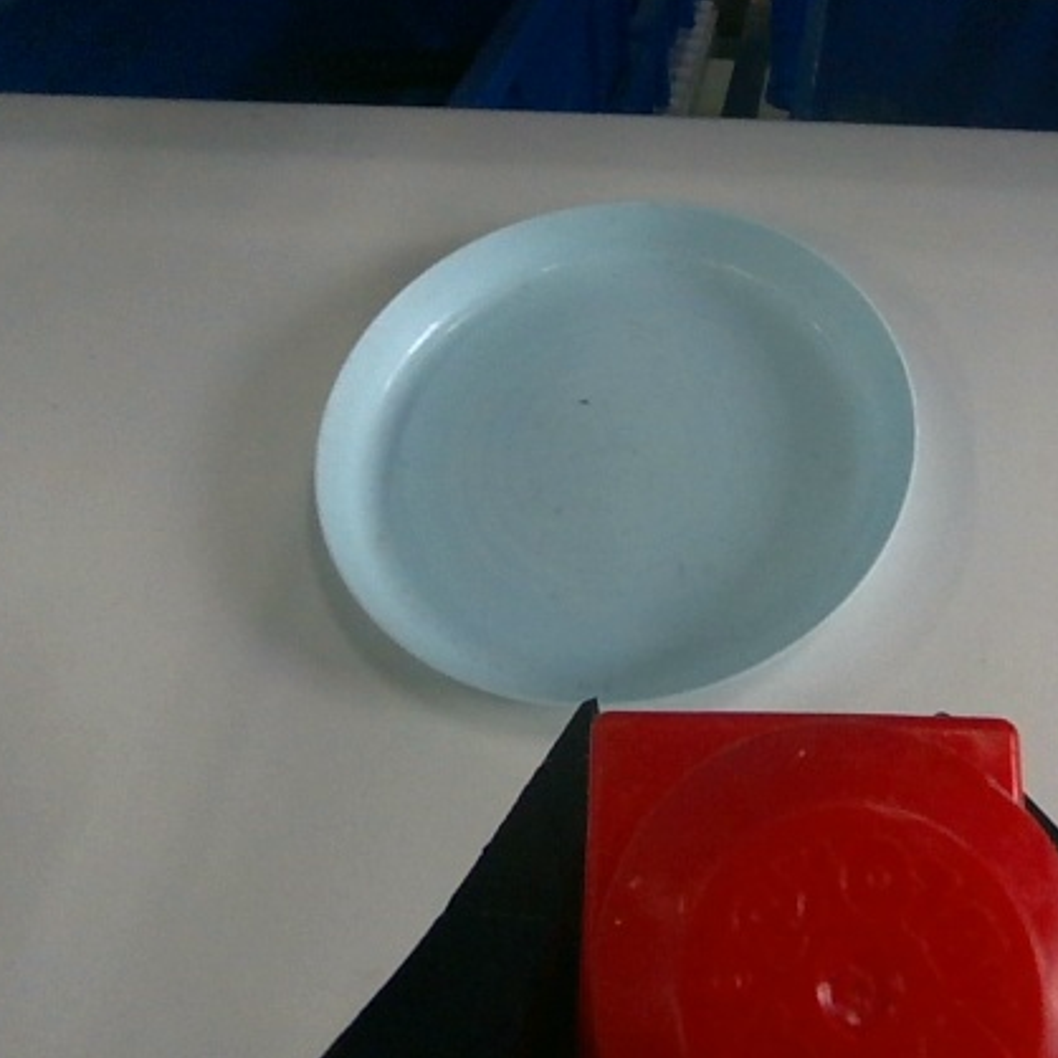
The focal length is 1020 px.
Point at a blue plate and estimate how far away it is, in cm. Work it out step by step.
Location: (613, 446)
Edge pixels: (316, 467), (915, 437)
Size in pixels = sqrt((915 - 316)^2 + (467 - 437)^2) = 600 px
Physical size ≈ 18.0 cm
Depth = focal length * physical size / size in pixels = 1020 * 18.0 / 600 = 30.6 cm
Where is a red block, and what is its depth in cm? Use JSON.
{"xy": [836, 909], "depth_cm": 6.0}
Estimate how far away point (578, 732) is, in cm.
9.0
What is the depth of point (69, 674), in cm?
30.0
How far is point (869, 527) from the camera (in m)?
0.30
